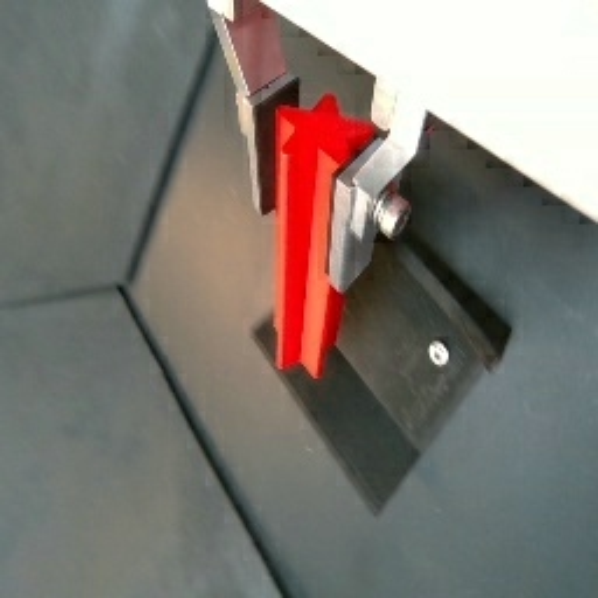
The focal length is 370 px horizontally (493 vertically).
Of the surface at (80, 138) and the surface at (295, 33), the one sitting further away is the surface at (80, 138).
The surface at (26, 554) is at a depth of 30.4cm.
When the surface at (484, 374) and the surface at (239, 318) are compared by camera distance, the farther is the surface at (239, 318).
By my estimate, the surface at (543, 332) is 19.4cm from the camera.
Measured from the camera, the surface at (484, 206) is 20.7cm away.
